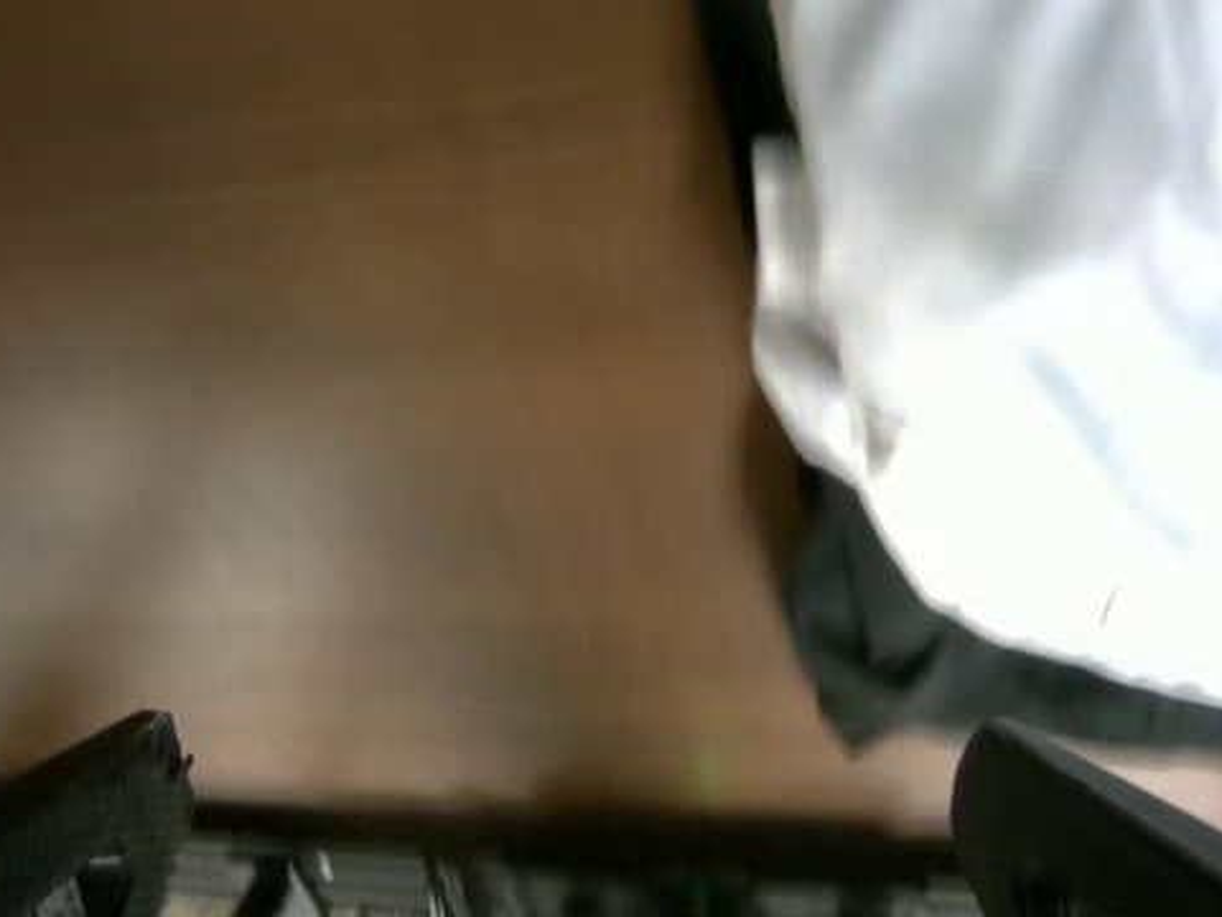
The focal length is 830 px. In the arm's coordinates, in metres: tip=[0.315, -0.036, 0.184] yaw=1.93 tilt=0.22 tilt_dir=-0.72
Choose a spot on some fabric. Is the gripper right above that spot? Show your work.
Fabric: at (1073, 322)
Spot straight below the gripper: (692, 260)
Error right in the picture: about 0.088 m
Error up in the picture: about 0.012 m (measured parallel to the ground, though from here the point appears below the landing spot)
Picture right, in the arm's axes = (cos(yaw), sin(yaw)) = (cos(1.93), sin(1.93)) = (-0.352, 0.936)
Picture up, in the arm's axes = (-sin(yaw), cos(yaw)) = (-0.936, -0.352)
Move = error right * picture right + error up * picture up = 0.088 * (-0.352, 0.936) + 0.012 * (-0.936, -0.352) = (-0.042, 0.078) m
Target = tip + move = (0.315, -0.036) + (-0.042, 0.078) = (0.273, 0.042) m
Length of the move = sqrt((-0.042)^2 + 0.078^2) = 0.089 m
Lined up (within 0.02 m)? 0.089 >= 0.02, so no
